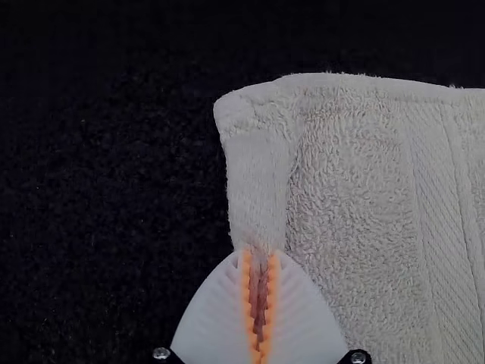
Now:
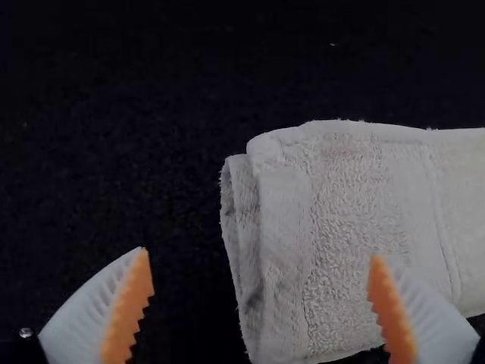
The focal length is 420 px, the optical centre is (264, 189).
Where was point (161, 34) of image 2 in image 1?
out of view
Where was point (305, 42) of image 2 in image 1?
out of view
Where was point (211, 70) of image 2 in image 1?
out of view
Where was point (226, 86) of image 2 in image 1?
out of view
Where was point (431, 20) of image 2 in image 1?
out of view
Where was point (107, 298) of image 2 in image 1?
moved
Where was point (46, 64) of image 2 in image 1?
out of view
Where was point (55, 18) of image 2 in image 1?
out of view
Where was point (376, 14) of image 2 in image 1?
out of view
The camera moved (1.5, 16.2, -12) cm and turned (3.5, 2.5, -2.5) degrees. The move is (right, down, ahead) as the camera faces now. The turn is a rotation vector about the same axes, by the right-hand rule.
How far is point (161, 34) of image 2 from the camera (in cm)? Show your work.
In image 1: out of view, so can't triangulate
Depth by eye ≈ 21.0 cm
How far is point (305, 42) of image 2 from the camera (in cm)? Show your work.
In image 1: out of view, so can't triangulate
Depth by eye ≈ 22.1 cm
